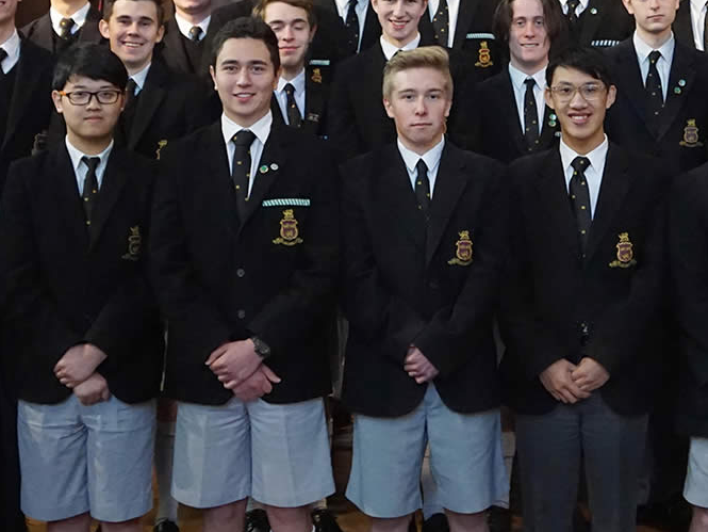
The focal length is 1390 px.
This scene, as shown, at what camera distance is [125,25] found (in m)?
4.01

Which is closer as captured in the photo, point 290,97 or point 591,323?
point 591,323

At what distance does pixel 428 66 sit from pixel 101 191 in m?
0.87

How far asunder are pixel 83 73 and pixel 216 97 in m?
0.71

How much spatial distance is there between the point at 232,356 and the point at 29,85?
3.82ft

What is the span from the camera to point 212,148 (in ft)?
11.4

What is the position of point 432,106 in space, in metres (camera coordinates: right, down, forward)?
(0.19, -0.39, 3.38)

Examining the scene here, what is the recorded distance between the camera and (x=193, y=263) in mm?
3478

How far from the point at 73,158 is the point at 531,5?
134cm

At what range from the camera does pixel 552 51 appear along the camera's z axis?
4042mm

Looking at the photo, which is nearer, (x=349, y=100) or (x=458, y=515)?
(x=458, y=515)

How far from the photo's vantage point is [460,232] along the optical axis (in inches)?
133

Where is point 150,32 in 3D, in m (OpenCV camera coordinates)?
(-0.59, -0.68, 4.05)

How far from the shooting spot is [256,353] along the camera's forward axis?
3.36m

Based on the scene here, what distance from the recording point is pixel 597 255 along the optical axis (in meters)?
3.39

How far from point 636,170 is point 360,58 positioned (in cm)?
102

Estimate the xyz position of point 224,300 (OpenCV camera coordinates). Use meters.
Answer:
(-0.32, 0.08, 3.45)

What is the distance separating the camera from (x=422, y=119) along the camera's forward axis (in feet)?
11.1

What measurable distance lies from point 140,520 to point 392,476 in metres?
0.67

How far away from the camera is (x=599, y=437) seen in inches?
133
